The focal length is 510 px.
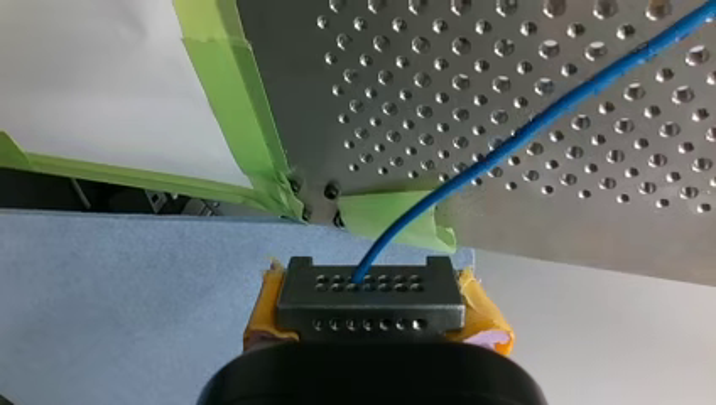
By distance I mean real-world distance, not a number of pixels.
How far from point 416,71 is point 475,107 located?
1.45 inches

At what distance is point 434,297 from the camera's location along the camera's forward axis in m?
0.110

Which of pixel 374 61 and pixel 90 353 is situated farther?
pixel 90 353

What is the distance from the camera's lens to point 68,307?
52.3 centimetres

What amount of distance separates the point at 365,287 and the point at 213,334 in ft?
1.472

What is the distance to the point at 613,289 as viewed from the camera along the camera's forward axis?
1.198 feet

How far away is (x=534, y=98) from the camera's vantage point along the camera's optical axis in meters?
0.256

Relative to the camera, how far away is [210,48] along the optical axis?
29.7 cm

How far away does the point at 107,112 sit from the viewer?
378 mm

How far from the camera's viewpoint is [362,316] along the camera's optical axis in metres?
0.107

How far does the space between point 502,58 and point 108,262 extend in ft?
1.280

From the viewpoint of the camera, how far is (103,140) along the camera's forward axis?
16.13 inches

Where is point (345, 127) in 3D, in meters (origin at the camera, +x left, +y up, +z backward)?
(0.009, 0.055, -0.311)

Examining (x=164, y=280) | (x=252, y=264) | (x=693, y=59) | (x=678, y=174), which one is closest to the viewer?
(x=693, y=59)

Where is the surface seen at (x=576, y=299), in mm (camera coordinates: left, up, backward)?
(-164, -63, -386)

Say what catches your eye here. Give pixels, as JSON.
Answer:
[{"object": "blue cable", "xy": [542, 124]}]

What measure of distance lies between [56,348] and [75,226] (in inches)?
8.83

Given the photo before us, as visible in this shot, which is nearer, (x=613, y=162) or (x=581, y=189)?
(x=613, y=162)
